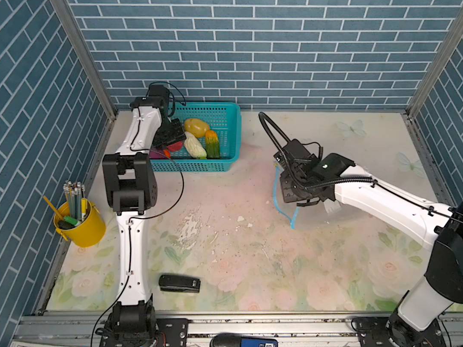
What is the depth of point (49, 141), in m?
0.879
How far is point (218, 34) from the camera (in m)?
1.016
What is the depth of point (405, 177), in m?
1.056
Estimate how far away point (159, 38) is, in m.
1.027
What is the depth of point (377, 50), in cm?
106.4
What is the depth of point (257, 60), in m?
1.093
